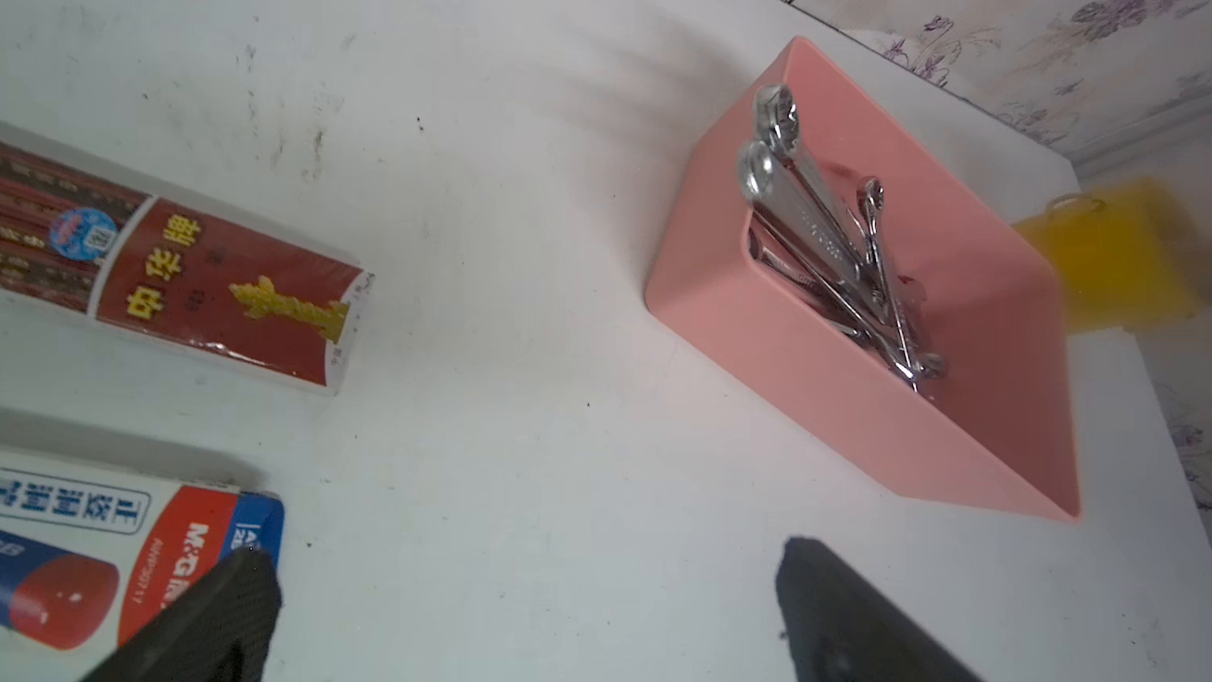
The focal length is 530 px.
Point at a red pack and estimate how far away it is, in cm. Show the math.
Pixel: (67, 242)
Edges: (35, 298), (78, 170)
Size in the image = √((78 − 35)² + (298 − 170)²) = 135 px
Actual size ≈ 4.8 cm
Depth = focal length × actual size / size in the image = 530 × 4.8 / 135 = 18.8 cm
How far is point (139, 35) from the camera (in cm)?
24.6
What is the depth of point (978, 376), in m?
0.346
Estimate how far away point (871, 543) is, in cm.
31.1
